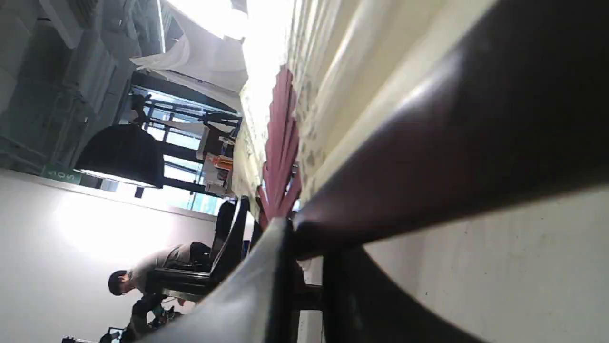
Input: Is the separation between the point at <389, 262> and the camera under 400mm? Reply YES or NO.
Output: NO.
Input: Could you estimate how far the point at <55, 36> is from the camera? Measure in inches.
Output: Looks like 175.6in.
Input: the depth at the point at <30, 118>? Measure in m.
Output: About 4.421m.
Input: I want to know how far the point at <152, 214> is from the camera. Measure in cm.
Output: The camera is 380.0cm from the point at <152, 214>.
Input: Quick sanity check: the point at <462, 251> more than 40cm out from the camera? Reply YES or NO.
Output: YES.
